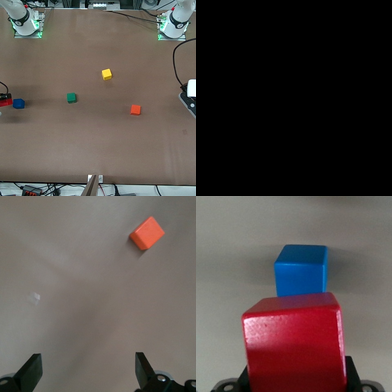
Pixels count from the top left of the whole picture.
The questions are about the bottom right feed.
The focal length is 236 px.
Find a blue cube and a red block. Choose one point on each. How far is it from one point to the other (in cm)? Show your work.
Blue cube: at (301, 270), depth ≈ 22.6 cm
Red block: at (294, 348), depth ≈ 12.0 cm
Offset across the image ≈ 4.5 cm
Depth offset = 22.6 - 12.0 = 10.6 cm
Distance = √(offset across the image² + depth offset²) = √(4.5² + 10.6²) = 11.5 cm
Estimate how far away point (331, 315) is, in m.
0.12
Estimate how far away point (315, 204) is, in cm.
24.2
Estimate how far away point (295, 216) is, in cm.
24.9
